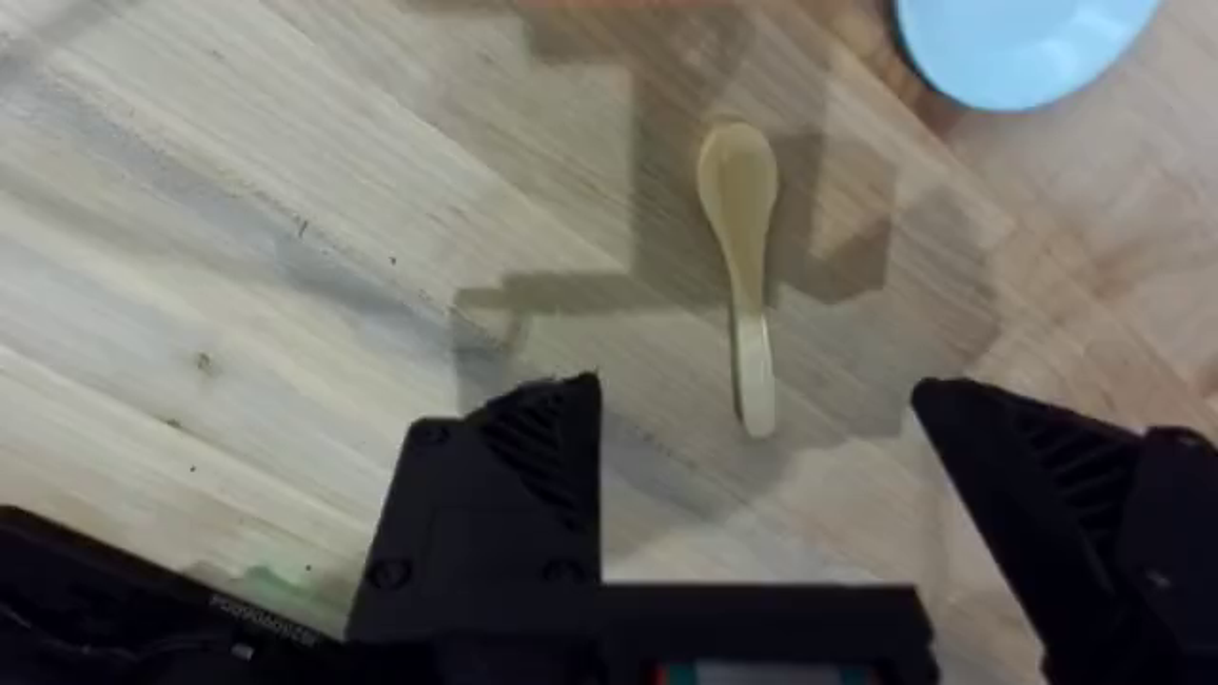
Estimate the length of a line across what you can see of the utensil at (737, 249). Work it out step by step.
True span ≈ 10.3 cm
Edge pixels: (737, 120), (737, 413)
Apparent span = 413 − 120 = 293 px
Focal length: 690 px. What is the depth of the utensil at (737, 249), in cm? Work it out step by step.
Depth = focal length × true span ÷ apparent span = 690 × 10.3 ÷ 293 = 24.3 cm
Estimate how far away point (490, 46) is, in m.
0.20
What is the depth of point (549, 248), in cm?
22.3
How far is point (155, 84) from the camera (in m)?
0.19
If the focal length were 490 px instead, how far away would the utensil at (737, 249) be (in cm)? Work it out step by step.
Depth = focal length × true span ÷ apparent span = 490 × 10.3 ÷ 293 = 17.2 cm
